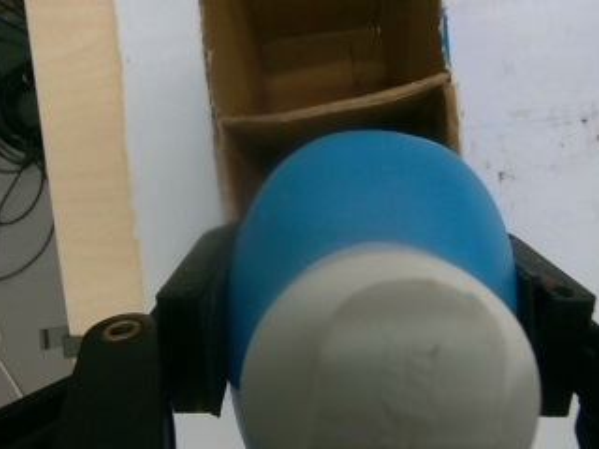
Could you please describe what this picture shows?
A black gripper holds a blue object with a whitish rounded end above a divided cardboard box on a white surface, with a wooden edge and dark cables to the left.
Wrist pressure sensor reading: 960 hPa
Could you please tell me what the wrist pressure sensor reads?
The wrist pressure sensor reads 960 hPa.
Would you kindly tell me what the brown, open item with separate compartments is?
It is a cardboard box with a divider inside.
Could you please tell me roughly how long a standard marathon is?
About 42.2 kilometres.
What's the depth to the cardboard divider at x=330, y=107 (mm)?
Approx. 162 mm
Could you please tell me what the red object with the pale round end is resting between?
It's blue, not red; it's between black gripper fingers.
